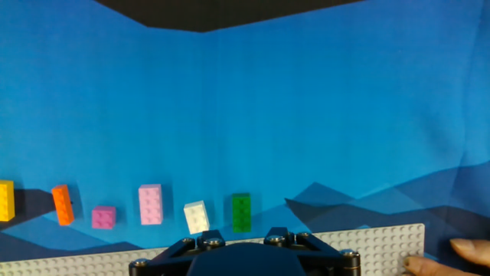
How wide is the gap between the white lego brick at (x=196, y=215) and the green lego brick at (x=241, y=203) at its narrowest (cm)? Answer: 2
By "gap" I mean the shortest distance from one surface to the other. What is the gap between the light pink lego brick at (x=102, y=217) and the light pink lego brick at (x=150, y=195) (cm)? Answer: 2
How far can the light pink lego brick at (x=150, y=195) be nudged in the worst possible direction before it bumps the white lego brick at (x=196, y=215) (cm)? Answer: 2
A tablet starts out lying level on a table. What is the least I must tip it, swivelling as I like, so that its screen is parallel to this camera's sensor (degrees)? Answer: 11
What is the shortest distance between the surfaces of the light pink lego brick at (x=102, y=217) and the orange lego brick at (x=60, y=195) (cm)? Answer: 2
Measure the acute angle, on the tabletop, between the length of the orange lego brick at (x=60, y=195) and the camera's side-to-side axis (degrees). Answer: 83
